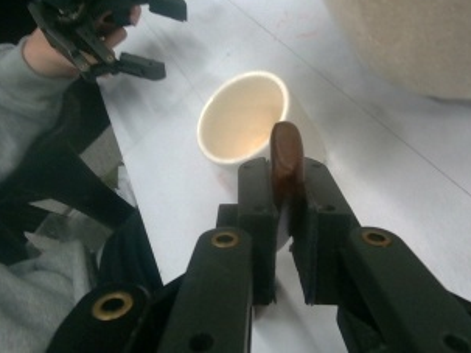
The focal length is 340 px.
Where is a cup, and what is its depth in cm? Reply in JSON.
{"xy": [251, 103], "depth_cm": 22.6}
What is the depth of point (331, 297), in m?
0.081
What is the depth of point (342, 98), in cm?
25.0
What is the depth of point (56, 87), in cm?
39.6
